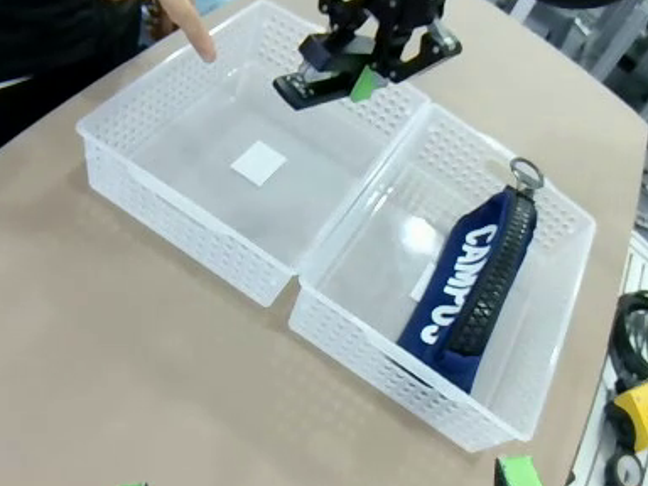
**300 mm — is the small white label seen at (259, 161) closer than that to the camera? Reply YES or NO.**
NO

**200 mm — is the point at (488, 372) closer than that to the camera? Reply YES or NO.**
NO

**400 mm — is the point at (286, 130) closer than that to the camera? Reply YES or NO.**
NO

**600 mm — is the point at (237, 390) closer than that to the camera? Reply YES or NO.**
YES

**180 mm — is the point at (73, 333) closer than that to the camera? Reply YES or NO.**
NO

**1100 mm — is the point at (152, 213) closer than that to the camera? Reply YES or NO.**
YES

**Report the point-to-point distance between the point at (589, 44) and the small white label seen at (259, 161). Answer in millimetres. Number only.**
2573

